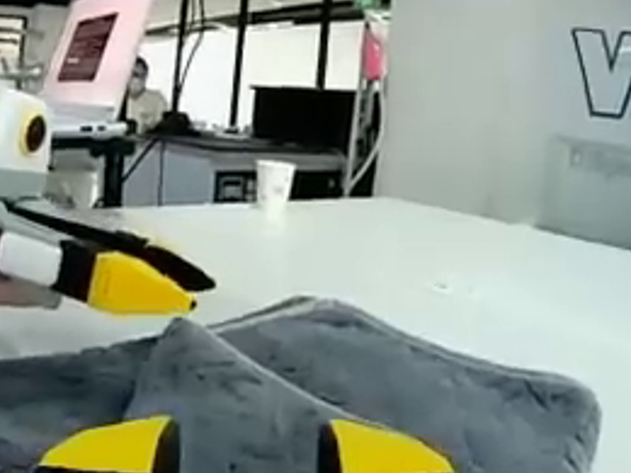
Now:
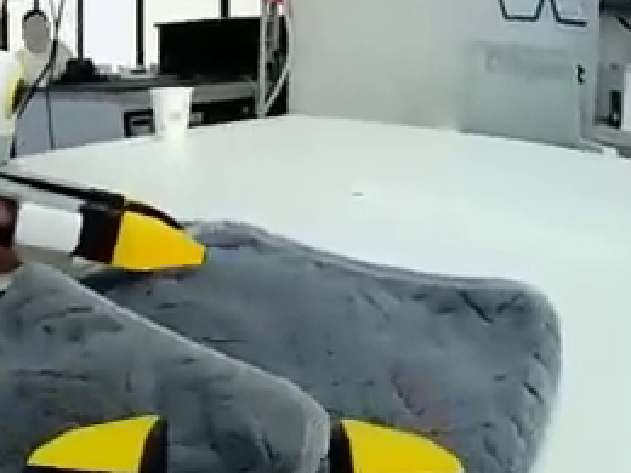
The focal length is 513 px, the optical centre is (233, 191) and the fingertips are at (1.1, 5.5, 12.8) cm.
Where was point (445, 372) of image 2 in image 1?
[505, 442]
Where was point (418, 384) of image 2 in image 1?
[483, 449]
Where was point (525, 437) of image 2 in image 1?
out of view
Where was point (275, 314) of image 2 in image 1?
[375, 384]
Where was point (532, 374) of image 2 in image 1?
[572, 450]
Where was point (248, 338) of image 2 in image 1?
[351, 400]
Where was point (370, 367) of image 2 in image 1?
[449, 433]
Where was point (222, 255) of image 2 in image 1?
[332, 332]
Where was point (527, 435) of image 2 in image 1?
out of view
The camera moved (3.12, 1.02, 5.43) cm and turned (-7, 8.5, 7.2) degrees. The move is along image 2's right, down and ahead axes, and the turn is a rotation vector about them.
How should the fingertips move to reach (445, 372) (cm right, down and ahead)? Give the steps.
Same point in image 1: (505, 442)
Lens distortion: too large to triangulate
Depth by eye ≈ 17.8 cm
Right of the camera ≈ 8.2 cm
Down from the camera ≈ 7.0 cm
From the fingertips = (right, down, depth) − fingertips = (8.2, 7.0, 17.8) − (1.1, 5.5, 12.8) = (7.1, 1.5, 5.0) cm
Between the fingers? no
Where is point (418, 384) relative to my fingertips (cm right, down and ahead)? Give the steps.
Same point in image 1: (483, 449)
Lens distortion: too large to triangulate
Depth by eye ≈ 17.2 cm
Right of the camera ≈ 6.9 cm
Down from the camera ≈ 7.2 cm
From the fingertips = (right, down, depth) − fingertips = (6.9, 7.2, 17.2) − (1.1, 5.5, 12.8) = (5.8, 1.7, 4.4) cm
Between the fingers? no
